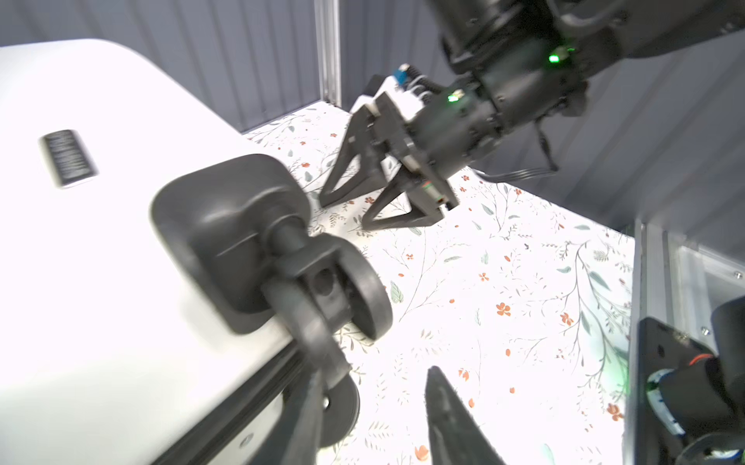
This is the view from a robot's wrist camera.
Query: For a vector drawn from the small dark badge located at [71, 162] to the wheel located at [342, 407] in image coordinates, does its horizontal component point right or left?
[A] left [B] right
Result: B
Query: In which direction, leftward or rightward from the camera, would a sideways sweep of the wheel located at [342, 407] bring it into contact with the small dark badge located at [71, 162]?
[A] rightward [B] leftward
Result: B
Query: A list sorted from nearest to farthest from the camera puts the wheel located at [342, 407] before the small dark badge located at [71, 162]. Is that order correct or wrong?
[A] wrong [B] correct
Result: A
